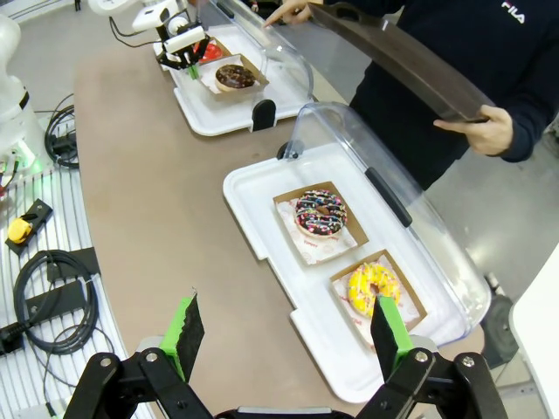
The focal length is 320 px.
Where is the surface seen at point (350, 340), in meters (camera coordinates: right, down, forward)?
(0.114, 0.201, 0.474)

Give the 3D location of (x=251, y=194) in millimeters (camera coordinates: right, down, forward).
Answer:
(-53, -40, 582)

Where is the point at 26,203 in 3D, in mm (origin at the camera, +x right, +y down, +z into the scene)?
(-661, -32, 636)

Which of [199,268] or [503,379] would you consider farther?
[503,379]

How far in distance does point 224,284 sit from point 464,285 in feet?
1.336

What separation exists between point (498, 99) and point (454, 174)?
188.6cm

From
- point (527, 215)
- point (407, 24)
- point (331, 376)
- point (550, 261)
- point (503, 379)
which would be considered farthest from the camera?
point (527, 215)

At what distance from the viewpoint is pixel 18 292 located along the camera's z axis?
0.514 m

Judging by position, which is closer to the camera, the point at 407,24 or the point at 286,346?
the point at 286,346

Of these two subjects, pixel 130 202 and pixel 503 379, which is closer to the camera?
pixel 130 202

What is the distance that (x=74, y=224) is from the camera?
0.646 metres

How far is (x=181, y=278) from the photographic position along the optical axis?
487 mm

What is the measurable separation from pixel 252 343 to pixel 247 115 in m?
0.490

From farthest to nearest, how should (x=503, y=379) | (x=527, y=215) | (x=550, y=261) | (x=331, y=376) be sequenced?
(x=527, y=215)
(x=503, y=379)
(x=550, y=261)
(x=331, y=376)

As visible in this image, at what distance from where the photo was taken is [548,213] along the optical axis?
2.212 metres

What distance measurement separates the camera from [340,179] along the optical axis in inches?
25.30

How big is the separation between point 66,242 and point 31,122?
1.168 ft

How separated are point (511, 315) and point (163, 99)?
38.44 inches

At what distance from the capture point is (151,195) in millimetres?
556

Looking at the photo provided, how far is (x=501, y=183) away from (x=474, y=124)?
8.044ft

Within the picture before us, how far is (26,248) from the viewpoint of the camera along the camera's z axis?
58.2cm

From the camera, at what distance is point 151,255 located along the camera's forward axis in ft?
1.629

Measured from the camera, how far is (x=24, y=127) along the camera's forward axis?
608mm
